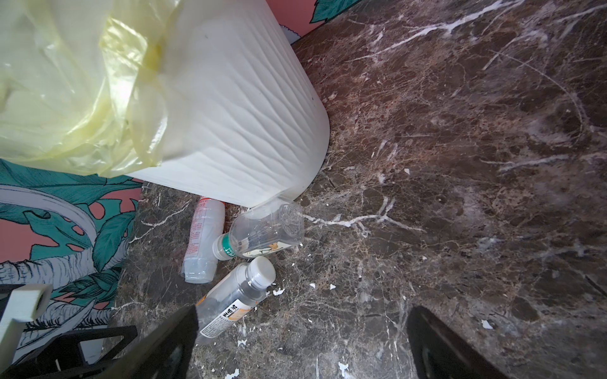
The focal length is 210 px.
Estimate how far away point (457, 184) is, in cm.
23.2
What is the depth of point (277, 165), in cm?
26.1
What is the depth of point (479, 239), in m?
0.21
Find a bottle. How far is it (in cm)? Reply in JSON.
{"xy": [239, 292], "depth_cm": 28.0}
